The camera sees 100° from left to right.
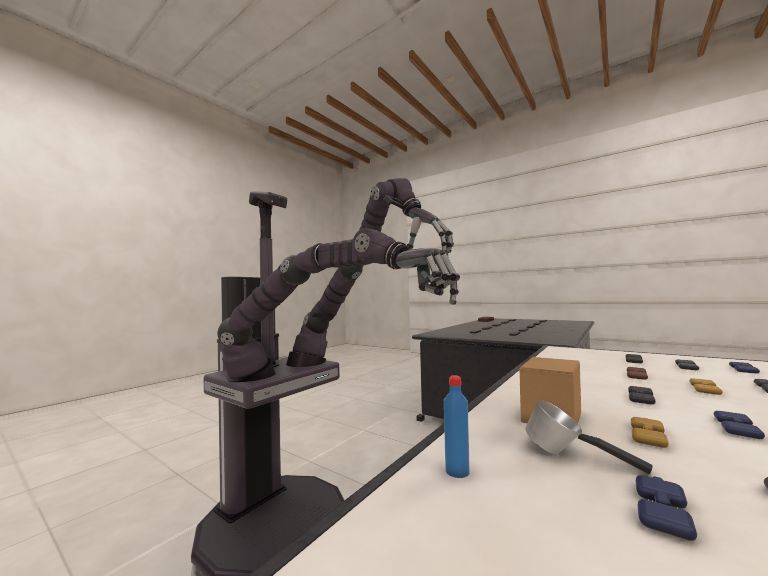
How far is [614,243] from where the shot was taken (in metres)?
4.341

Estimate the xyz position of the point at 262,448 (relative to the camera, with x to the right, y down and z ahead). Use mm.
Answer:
(-542, 716, 1446)

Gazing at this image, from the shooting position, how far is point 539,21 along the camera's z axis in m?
3.731

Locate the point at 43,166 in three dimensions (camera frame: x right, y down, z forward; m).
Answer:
(-3.790, -1.352, 3.607)

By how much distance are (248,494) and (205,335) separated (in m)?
4.178

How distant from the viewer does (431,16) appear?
362.8 centimetres

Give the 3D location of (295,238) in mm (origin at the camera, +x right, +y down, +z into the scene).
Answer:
(-1747, -977, 6397)

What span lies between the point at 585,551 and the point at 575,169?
5.207m

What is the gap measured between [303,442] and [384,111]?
467.9cm

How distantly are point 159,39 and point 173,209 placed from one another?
6.651 ft

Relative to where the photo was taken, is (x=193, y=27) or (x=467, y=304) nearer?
(x=193, y=27)

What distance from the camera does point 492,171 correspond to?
529.3 cm

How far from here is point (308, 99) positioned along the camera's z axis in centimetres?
512.2

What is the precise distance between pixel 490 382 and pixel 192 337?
4315 mm

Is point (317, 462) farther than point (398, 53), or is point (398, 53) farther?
point (398, 53)

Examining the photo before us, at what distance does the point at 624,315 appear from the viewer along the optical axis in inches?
168.53

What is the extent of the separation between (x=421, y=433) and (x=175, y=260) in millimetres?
4169

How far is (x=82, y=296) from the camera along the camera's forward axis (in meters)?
3.840

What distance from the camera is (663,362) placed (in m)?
1.673

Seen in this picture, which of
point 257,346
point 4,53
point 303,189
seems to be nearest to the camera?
point 257,346

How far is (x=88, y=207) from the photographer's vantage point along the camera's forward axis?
3905mm

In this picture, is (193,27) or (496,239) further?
(496,239)

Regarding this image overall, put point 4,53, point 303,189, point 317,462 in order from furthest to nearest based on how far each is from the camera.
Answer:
point 303,189, point 4,53, point 317,462
